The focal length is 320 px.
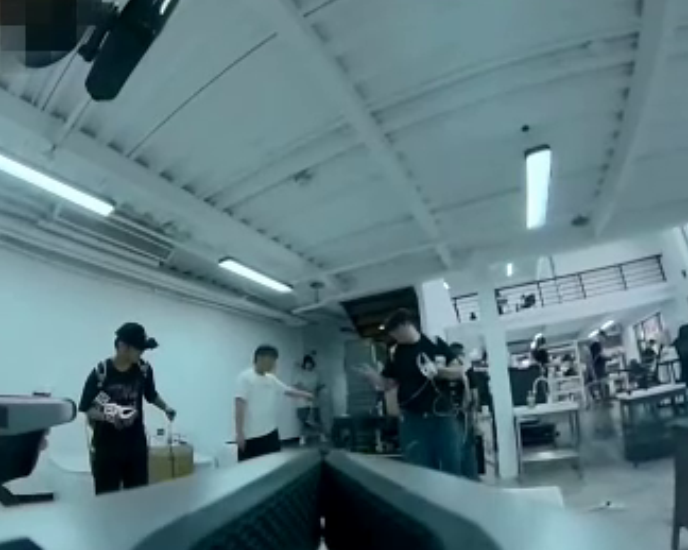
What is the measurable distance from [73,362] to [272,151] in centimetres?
309.2

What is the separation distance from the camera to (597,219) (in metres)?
3.256

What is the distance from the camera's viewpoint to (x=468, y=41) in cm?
158.8

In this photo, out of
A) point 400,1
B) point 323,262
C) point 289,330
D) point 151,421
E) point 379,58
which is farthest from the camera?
point 289,330

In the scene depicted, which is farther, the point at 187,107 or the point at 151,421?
the point at 151,421

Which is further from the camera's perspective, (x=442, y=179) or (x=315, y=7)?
(x=442, y=179)

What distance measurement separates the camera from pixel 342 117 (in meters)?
2.127

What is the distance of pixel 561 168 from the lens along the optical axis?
8.736 ft

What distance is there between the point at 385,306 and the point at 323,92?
143.79 inches

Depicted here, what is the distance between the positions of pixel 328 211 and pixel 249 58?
68.68 inches

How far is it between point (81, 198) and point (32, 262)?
1.429 meters

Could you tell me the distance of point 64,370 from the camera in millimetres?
2665

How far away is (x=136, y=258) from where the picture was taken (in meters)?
3.223

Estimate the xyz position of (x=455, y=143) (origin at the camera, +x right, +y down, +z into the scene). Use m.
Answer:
(0.887, -1.049, 2.401)

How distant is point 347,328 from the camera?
5.353 m

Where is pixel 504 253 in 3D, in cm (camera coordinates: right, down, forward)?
(213.7, -29.6, 404.7)

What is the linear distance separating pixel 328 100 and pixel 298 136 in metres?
0.388

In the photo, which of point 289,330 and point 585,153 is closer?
point 585,153

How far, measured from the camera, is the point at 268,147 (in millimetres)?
2330

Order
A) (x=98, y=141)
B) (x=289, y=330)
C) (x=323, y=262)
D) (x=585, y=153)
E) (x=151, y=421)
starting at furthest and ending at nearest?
(x=289, y=330)
(x=323, y=262)
(x=151, y=421)
(x=585, y=153)
(x=98, y=141)

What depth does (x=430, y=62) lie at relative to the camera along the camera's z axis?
1.734 m

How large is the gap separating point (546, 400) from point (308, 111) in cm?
407.7

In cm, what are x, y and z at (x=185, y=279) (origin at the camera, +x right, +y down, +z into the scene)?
(-205.7, 4.2, 389.3)
